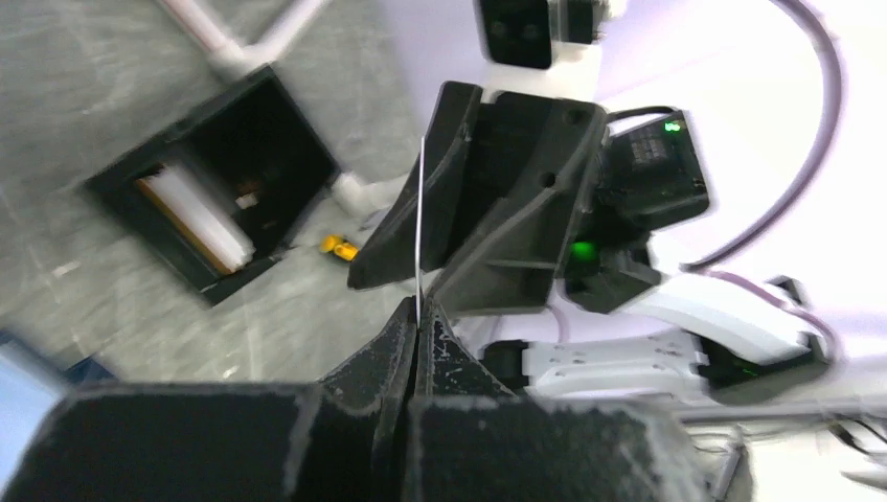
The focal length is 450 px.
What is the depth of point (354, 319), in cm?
53.9
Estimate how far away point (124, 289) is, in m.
0.33
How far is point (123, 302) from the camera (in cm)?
32.2
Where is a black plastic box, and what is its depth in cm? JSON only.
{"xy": [245, 141], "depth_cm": 39.9}
